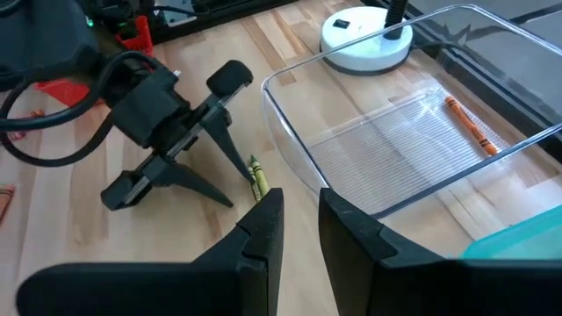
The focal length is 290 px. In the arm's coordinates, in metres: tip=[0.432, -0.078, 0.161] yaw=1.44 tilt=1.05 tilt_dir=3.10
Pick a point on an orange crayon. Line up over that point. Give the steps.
Orange crayon: at (451, 102)
Where the gripper would land: (318, 301)
Gap right in the picture ~ 0.174 m
Gap up in the picture ~ 0.210 m
Picture right, in the arm's axes = (cos(yaw), sin(yaw)) = (cos(1.44), sin(1.44)) = (0.130, 0.991)
Picture up, in the arm's axes = (-sin(yaw), cos(yaw)) = (-0.991, 0.130)
Move = gap right * picture right + gap up * picture up = 0.174 * (0.130, 0.991) + 0.210 * (-0.991, 0.130) = (-0.185, 0.200) m
Target = tip + move = (0.432, -0.078) + (-0.185, 0.200) = (0.247, 0.122) m
Length of the move = sqrt((-0.185)**2 + 0.200**2) = 0.272 m
Lined up to begin with (within 0.02 m)? 0.272 >= 0.02, so no
